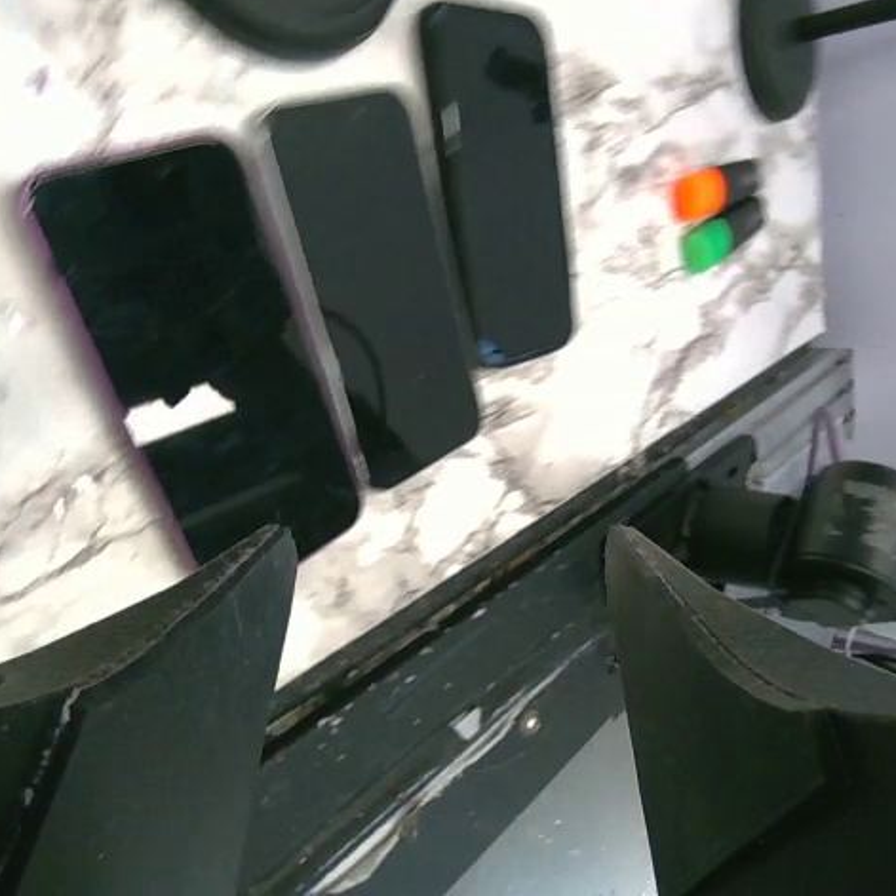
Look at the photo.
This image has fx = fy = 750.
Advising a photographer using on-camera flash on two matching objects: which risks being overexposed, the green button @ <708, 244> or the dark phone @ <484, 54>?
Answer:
the dark phone
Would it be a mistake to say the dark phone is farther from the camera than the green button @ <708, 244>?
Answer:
yes
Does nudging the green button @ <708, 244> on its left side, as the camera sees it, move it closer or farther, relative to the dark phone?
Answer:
farther
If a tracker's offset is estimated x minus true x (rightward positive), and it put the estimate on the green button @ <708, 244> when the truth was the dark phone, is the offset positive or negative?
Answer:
positive
